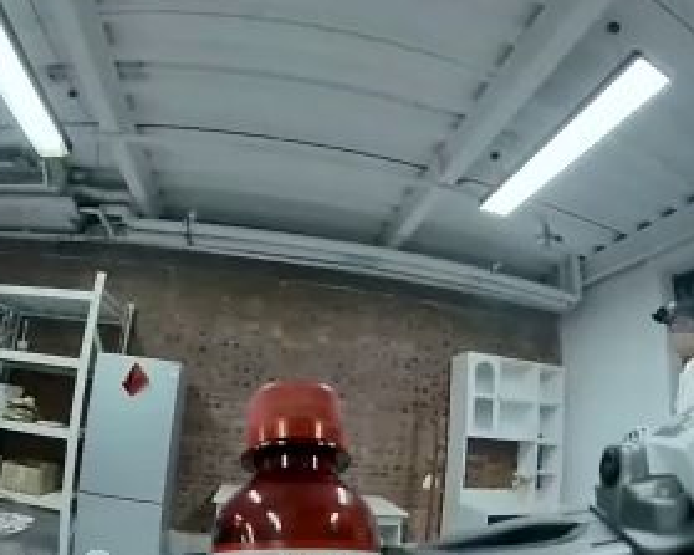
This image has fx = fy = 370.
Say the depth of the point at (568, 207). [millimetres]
approximately 2764 millimetres

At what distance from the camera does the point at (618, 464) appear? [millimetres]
approximately 159 millimetres

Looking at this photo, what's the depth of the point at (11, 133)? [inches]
approximately 77.8 inches

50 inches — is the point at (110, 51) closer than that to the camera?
no

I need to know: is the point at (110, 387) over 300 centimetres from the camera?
no

